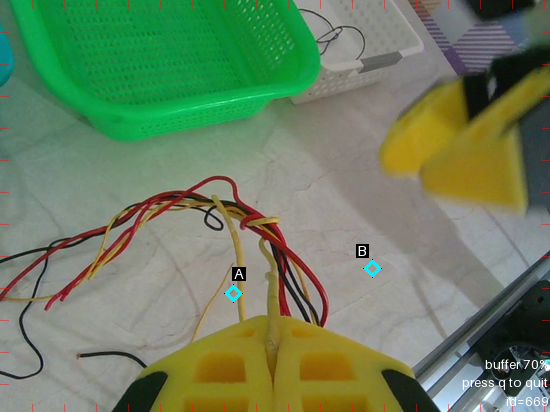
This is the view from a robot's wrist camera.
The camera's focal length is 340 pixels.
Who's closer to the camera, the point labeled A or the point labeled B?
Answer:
point labeled A
